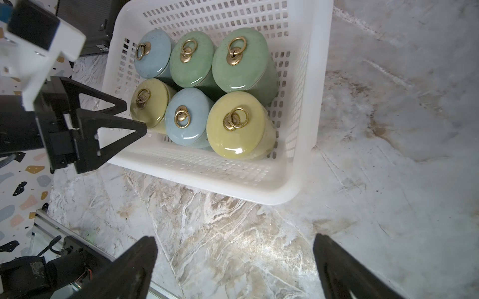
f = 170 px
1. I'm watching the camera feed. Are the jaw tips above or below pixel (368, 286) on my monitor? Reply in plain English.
The jaw tips appear above pixel (368, 286) in the image.
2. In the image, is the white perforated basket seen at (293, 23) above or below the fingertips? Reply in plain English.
The white perforated basket seen at (293, 23) appears above the fingertips in the image.
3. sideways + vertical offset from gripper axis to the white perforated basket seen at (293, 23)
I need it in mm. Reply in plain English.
The gripper should go 82 millimetres to the right and 132 millimetres up.
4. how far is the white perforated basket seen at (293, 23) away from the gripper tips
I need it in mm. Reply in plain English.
Roughly 281 millimetres.
